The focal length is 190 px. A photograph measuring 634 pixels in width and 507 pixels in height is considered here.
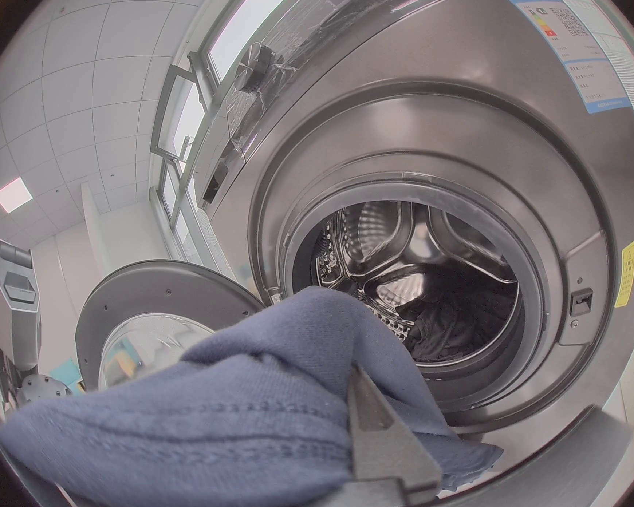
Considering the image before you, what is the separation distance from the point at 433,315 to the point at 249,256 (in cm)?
36.8

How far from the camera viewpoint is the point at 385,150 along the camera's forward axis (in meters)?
0.13

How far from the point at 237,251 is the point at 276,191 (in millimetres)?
167

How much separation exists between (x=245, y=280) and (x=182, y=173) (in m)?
2.46

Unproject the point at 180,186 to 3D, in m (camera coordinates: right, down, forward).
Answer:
(-1.829, -0.903, 2.138)

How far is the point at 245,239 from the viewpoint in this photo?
0.974 ft

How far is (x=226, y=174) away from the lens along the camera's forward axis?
263mm

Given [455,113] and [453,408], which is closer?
[455,113]

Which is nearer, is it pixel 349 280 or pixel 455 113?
pixel 455 113

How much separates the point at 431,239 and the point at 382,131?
317 mm

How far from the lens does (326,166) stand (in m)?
0.17

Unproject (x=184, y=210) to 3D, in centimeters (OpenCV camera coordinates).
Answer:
(-179.6, -58.3, 224.3)

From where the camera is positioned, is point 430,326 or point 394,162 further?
point 430,326

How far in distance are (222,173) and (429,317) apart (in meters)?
0.45

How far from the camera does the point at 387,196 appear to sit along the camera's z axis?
5.57 inches

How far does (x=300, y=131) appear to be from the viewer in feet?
0.53

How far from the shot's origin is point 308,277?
292mm

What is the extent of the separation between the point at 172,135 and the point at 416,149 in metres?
2.83

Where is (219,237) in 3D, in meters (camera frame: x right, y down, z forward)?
(-0.199, -0.034, 0.362)

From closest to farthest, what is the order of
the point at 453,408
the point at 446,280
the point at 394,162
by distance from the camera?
the point at 394,162
the point at 453,408
the point at 446,280

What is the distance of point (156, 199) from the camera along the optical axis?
2693mm

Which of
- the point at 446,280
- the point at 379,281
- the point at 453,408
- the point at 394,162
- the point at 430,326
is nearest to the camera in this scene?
the point at 394,162

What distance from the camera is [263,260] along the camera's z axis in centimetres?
29.4
